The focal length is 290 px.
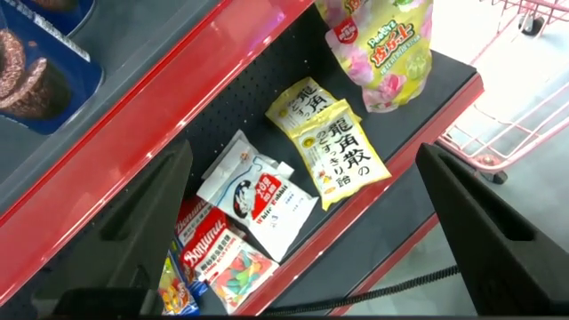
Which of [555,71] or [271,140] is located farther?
[555,71]

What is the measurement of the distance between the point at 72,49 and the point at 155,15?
2.25 inches

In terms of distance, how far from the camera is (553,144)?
893 millimetres

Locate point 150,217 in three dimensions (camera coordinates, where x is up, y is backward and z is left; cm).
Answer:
(-1.5, -8.9, 4.0)

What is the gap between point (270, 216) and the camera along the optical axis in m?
0.54

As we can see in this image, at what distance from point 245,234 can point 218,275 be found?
8.9 centimetres

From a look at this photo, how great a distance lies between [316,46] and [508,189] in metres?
0.74

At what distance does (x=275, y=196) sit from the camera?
550 millimetres

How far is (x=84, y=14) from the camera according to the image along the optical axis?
26.9cm

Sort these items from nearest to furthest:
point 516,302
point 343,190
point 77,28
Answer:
point 516,302 < point 77,28 < point 343,190

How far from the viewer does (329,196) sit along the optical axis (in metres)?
0.52

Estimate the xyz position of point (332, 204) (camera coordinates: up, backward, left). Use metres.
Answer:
(-0.070, -0.535, -0.090)

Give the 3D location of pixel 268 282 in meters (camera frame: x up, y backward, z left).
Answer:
(-0.210, -0.532, 0.026)

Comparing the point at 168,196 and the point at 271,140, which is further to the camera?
the point at 271,140

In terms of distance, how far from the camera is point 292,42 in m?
0.61

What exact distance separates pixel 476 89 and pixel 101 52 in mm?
589

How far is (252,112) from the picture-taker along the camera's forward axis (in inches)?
26.09

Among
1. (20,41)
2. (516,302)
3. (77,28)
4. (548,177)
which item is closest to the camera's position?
(516,302)

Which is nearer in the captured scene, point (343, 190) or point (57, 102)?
point (57, 102)

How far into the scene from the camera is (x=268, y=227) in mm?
541

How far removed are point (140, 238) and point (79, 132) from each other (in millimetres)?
144

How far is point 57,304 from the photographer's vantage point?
6.2cm

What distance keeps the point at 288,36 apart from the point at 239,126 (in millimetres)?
217
